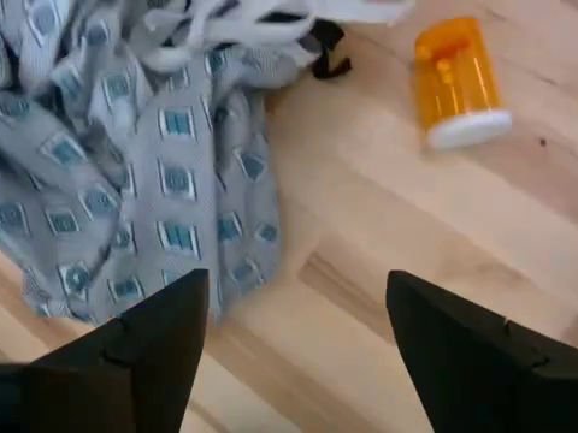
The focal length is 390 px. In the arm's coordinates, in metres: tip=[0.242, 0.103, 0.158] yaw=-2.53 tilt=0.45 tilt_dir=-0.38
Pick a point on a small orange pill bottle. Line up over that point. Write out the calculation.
Small orange pill bottle: pixel (458, 83)
Going straight down, the gripper lands at: (339, 247)
Gap right in the image: about 0.072 m
Gap up in the image: about 0.101 m
Image right, in the arm's axes = (cos(yaw), sin(yaw)) = (cos(-2.53), sin(-2.53)) = (-0.819, -0.574)
Image up, in the arm's axes = (-sin(yaw), cos(yaw)) = (0.574, -0.819)
Move = gap right * image right + gap up * image up = 0.072 * (-0.819, -0.574) + 0.101 * (0.574, -0.819) = (-0.001, -0.124) m
Target = tip + move = (0.242, 0.103) + (-0.001, -0.124) = (0.241, -0.021) m
Distance to move = sqrt((-0.001)^2 + (-0.124)^2) = 0.124 m
Lined up to begin with (within 0.02 m)? 0.124 >= 0.02, so no
